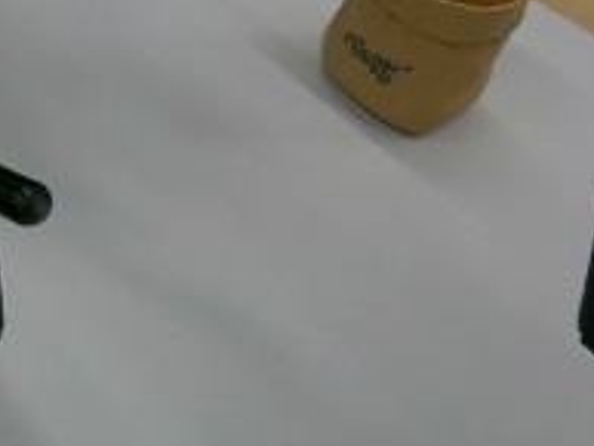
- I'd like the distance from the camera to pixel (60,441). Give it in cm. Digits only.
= 22
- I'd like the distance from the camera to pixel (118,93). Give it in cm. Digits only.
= 32
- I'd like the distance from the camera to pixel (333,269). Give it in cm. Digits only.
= 28
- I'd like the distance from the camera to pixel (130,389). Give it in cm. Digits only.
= 23
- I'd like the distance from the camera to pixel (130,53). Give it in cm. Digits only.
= 34
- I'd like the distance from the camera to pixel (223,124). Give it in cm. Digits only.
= 32
